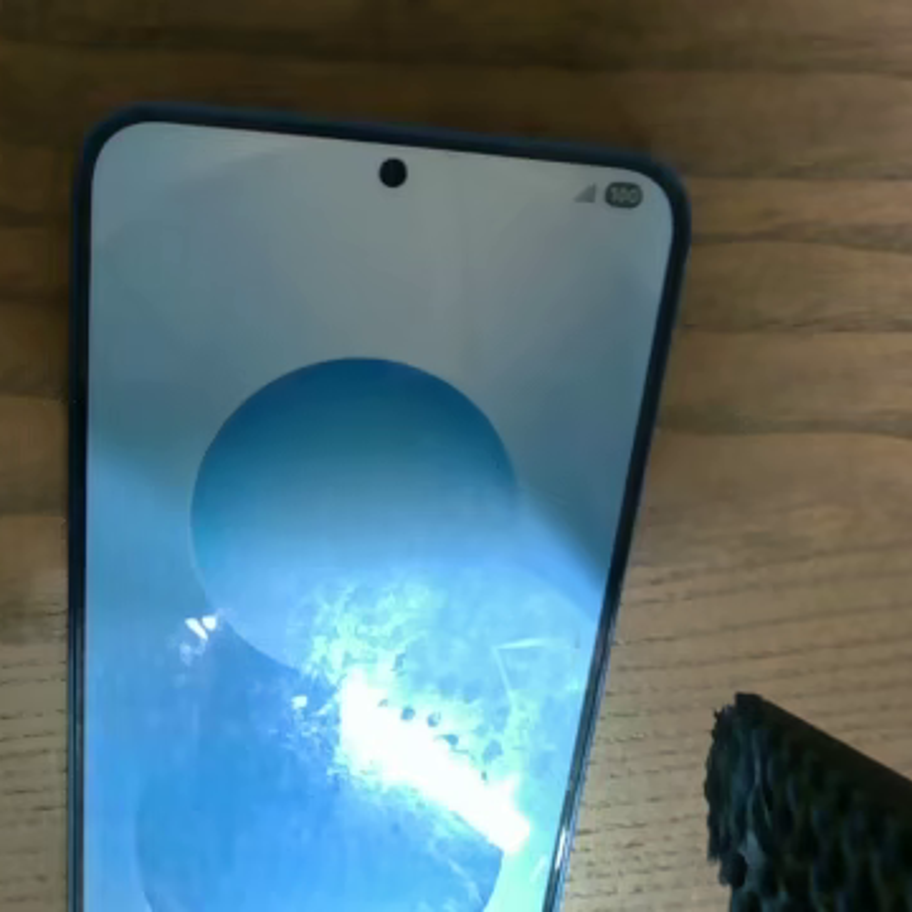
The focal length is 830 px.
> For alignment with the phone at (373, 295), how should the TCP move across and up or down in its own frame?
Move 0.2 in right and 1.8 in up.
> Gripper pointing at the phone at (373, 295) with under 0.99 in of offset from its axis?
no
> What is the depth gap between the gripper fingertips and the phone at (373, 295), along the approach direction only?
1.2 in from the fingertips.
